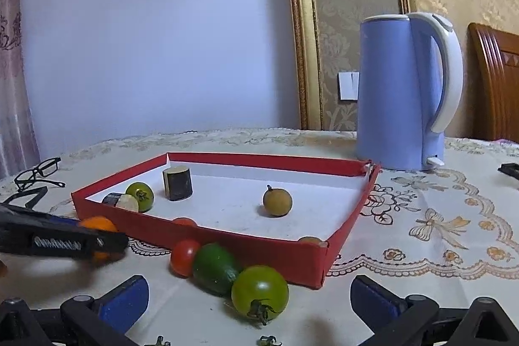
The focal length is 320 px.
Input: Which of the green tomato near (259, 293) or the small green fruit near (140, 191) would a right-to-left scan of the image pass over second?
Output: the small green fruit
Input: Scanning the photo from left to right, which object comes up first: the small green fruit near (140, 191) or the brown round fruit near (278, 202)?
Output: the small green fruit
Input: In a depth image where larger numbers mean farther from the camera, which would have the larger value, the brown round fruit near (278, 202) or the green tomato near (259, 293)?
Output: the brown round fruit
